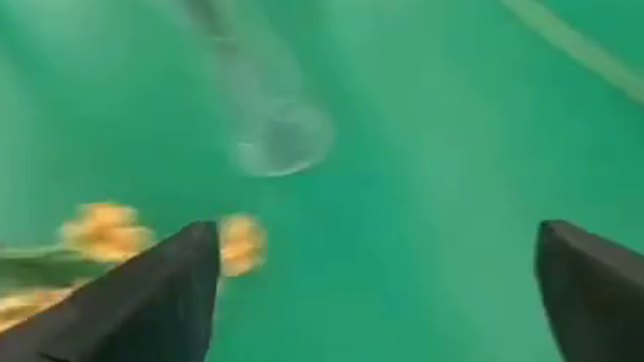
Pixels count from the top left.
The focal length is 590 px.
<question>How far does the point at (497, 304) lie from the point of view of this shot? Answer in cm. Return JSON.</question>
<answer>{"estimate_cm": 27.9}</answer>
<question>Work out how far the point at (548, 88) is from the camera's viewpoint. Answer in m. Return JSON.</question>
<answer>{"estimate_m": 0.336}</answer>
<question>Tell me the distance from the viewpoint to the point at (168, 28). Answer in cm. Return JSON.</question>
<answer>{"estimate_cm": 46.2}</answer>
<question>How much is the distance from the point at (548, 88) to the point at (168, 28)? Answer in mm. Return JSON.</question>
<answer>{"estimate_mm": 289}</answer>
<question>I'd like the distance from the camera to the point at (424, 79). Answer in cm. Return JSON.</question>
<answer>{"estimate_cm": 36.3}</answer>
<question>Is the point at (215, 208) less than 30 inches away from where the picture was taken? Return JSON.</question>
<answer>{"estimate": true}</answer>
